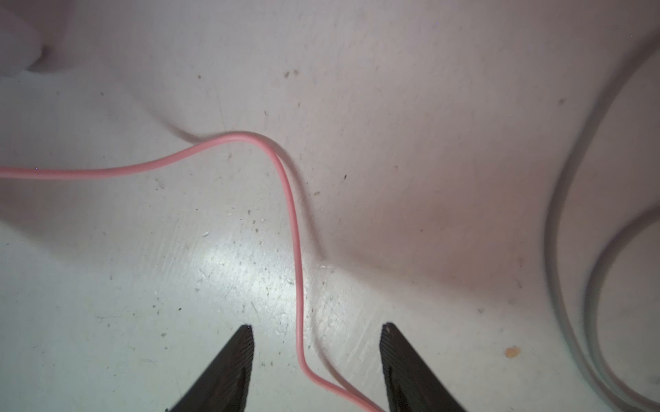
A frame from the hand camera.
Question: Estimate depth: the surface at (426, 379). In centimeters, please. Reply in plain English.
Answer: I'd estimate 6.6cm.

Question: Judging from the image, how far is the surface at (426, 379) from the surface at (446, 29) (centimeters)? Reply in plain English.
Answer: 13.8cm or so.

Question: Which is farther away in this picture, the surface at (144, 181) or the surface at (525, 13)? Reply in plain English.
Answer: The surface at (144, 181), I'd say.

Question: Let me know the depth of the surface at (146, 65). In centimeters, please. Reply in plain English.
Answer: 14.2cm from the camera.

Question: Distance from the surface at (148, 202) to the surface at (146, 65) (centimeters)? Reply in plain English.
Answer: About 8.0cm.

Question: If you stretched a string from the surface at (525, 13) straight to the surface at (144, 181), how long would it be (centimeters)? Reply in plain English.
Answer: approx 22.3cm

Question: Range to the surface at (148, 202) (centimeters)? Reply in plain English.
Answer: Roughly 15.4cm from the viewpoint.

